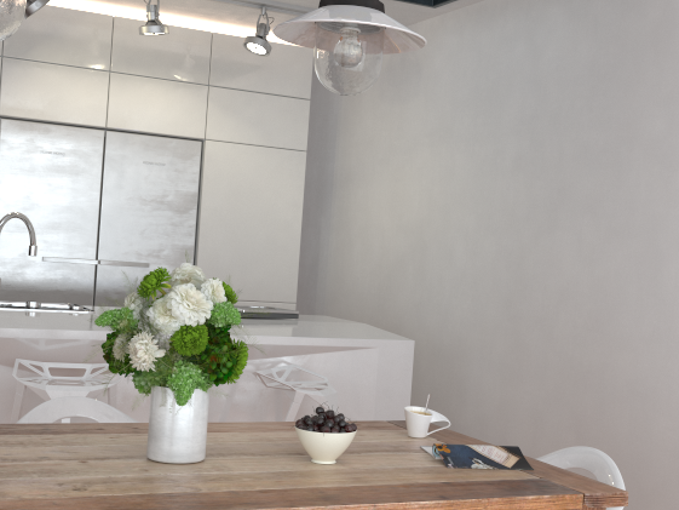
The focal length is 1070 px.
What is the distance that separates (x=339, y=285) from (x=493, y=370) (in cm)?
178

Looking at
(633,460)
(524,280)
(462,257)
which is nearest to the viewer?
(633,460)

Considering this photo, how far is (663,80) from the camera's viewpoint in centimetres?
402

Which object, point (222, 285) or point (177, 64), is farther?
point (177, 64)

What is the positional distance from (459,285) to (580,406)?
1.11 m

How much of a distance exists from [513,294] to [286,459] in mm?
2515

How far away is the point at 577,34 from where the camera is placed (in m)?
4.52

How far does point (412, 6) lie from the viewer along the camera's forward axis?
5477 millimetres

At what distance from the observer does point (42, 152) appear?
5.84 m

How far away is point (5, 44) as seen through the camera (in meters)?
5.74

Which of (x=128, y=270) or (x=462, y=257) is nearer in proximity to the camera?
(x=462, y=257)

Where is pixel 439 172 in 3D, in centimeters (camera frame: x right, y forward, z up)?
(52, 551, 42)

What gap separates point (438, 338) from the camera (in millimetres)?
5417

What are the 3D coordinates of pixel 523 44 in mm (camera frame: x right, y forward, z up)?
(843, 4894, 964)

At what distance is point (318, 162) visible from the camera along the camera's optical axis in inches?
273

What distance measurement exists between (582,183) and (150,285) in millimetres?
2549

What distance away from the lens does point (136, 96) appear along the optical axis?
6.03 meters

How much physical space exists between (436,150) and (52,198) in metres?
2.09

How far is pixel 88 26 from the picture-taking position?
19.4 ft

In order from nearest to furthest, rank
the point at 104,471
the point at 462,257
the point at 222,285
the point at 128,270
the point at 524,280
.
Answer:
the point at 104,471, the point at 222,285, the point at 524,280, the point at 462,257, the point at 128,270

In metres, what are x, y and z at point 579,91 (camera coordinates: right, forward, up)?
(1.01, 4.49, 0.69)

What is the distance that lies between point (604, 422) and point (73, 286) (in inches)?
121

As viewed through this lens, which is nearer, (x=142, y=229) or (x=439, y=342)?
(x=439, y=342)
